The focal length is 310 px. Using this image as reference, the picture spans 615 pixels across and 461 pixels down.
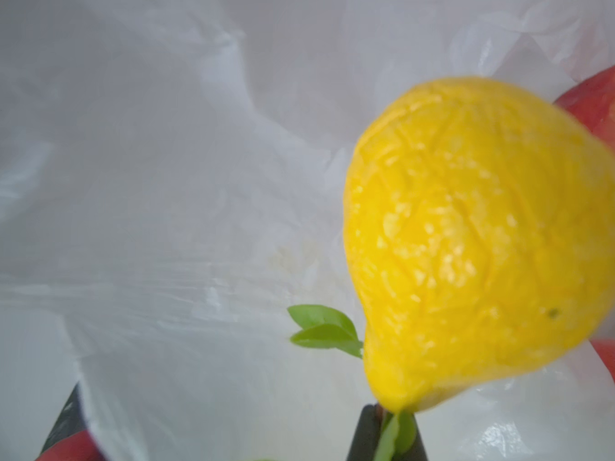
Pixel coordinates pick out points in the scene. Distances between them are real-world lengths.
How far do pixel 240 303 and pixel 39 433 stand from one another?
0.28 m

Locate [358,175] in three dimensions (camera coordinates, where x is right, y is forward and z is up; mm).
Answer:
(12, 67, 11)

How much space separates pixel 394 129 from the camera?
6.3 centimetres

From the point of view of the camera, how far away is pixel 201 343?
0.995 ft

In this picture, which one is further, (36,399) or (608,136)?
(36,399)

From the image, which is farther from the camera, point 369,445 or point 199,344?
point 199,344

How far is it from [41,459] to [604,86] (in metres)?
0.48

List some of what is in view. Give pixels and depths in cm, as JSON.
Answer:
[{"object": "yellow fruit", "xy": [481, 244], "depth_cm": 4.9}]

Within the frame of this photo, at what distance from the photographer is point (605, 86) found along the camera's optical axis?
0.16m

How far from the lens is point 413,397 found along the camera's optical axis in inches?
2.70

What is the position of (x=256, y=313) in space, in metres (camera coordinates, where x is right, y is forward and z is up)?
(-0.043, 0.285, -0.071)

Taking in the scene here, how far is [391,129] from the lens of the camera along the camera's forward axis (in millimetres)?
64

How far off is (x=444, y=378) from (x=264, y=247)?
0.25 m

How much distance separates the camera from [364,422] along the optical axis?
0.08m

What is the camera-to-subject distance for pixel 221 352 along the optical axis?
0.950 ft

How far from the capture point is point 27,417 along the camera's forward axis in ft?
1.32

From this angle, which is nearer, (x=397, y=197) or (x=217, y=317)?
(x=397, y=197)

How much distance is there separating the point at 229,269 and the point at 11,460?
318 mm
